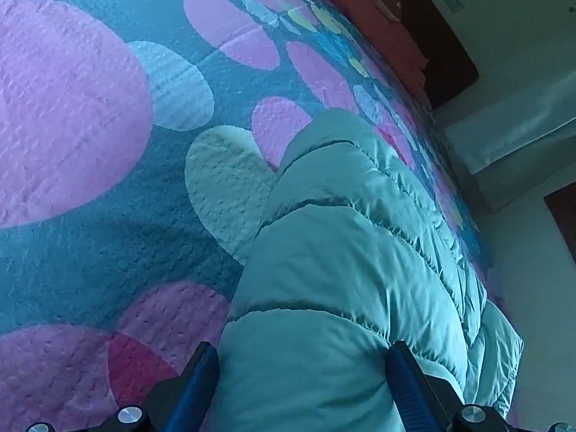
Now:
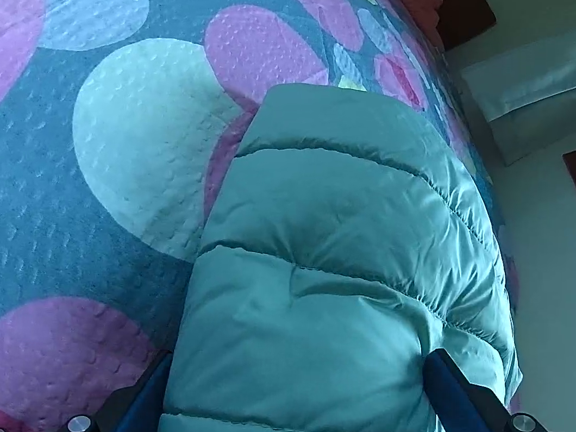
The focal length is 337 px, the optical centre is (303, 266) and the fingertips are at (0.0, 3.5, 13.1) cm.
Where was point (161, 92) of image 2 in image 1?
[231, 165]
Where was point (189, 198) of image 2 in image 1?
[255, 236]
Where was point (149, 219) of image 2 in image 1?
[235, 245]
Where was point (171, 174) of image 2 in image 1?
[244, 220]
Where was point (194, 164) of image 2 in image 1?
[255, 215]
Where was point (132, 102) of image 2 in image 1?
[216, 172]
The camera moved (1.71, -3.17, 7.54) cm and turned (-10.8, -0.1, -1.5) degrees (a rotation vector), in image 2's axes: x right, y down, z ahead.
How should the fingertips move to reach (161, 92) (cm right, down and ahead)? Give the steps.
In image 1: (231, 165)
Lens distortion: too large to triangulate
Estimated depth ≈ 12.5 cm
Right of the camera ≈ -6.3 cm
Down from the camera ≈ -7.7 cm
Offset = (right, down, depth) - fingertips = (-6.3, -7.7, 12.5) - (0.0, 3.5, 13.1) = (-6.3, -11.2, -0.6) cm
Between the fingers? no
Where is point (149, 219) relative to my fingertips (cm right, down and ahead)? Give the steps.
In image 1: (235, 245)
Lens distortion: too large to triangulate
Estimated depth ≈ 11.1 cm
Right of the camera ≈ -5.5 cm
Down from the camera ≈ -1.7 cm
Offset = (right, down, depth) - fingertips = (-5.5, -1.7, 11.1) - (0.0, 3.5, 13.1) = (-5.5, -5.2, -2.0) cm
Between the fingers? no
